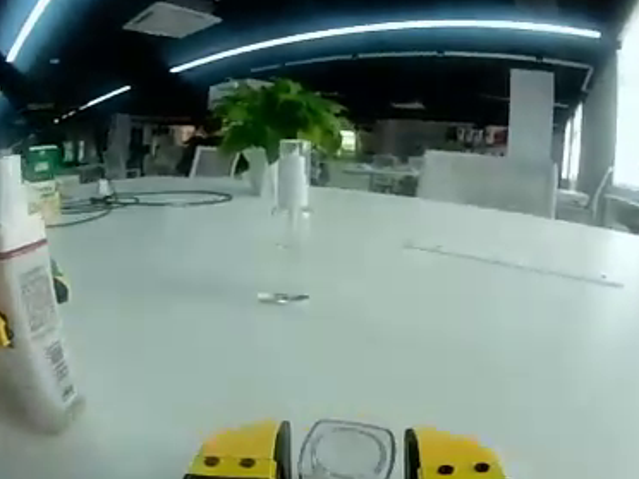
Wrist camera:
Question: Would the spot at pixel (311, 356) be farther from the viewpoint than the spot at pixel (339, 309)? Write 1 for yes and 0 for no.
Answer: 0

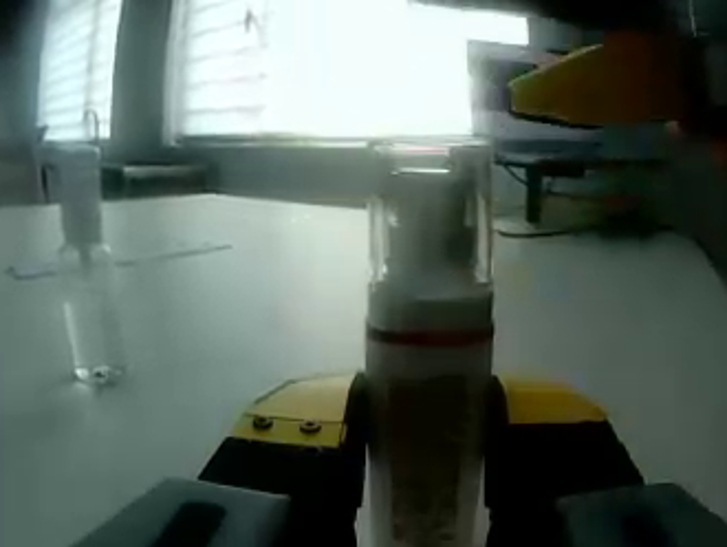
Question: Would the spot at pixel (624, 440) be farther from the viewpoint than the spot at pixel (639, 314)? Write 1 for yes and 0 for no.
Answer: 0

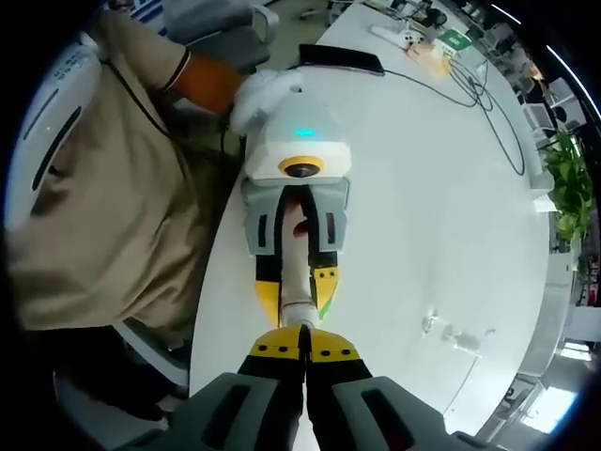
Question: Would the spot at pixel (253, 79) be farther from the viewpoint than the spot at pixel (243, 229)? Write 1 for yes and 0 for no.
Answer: 0

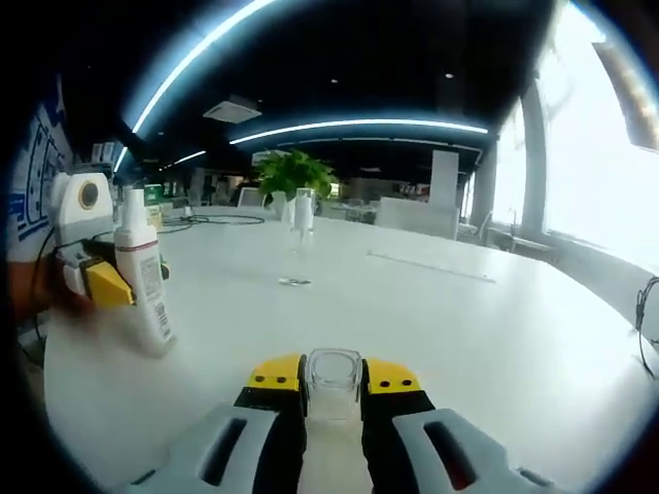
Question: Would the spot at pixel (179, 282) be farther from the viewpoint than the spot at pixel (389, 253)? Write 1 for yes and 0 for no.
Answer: 0

